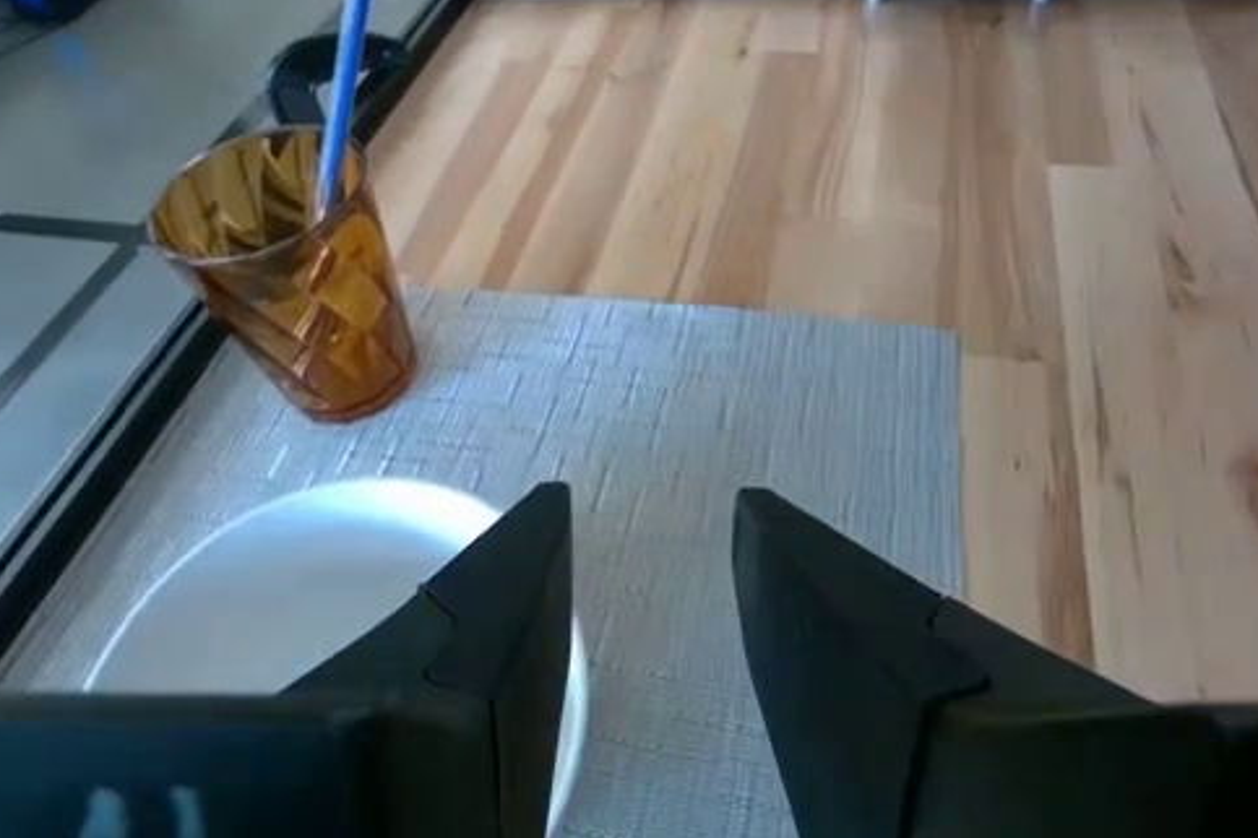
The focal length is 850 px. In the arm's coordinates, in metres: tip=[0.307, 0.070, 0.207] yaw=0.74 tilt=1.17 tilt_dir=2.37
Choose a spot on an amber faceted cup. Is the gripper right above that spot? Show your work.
Amber faceted cup: pixel (285, 264)
Spot straight below the gripper: below the picture
Offset right in the picture ≈ -0.140 m
Offset up in the picture ≈ 0.201 m
Picture right, in the arm's axes = (cos(yaw), sin(yaw)) = (cos(0.74), sin(0.74)) = (0.738, 0.674)
Picture up, in the arm's axes = (-sin(yaw), cos(yaw)) = (-0.674, 0.738)
Move = offset right × picture right + offset up × picture up = -0.140 × (0.738, 0.674) + 0.201 × (-0.674, 0.738) = (-0.239, 0.054) m
New position = tip + move = (0.307, 0.070) + (-0.239, 0.054) = (0.068, 0.124) m
Distance to move = √((-0.239)² + 0.054²) = 0.245 m
Lined up (within 0.02 m)? 0.245 ≥ 0.02, so no
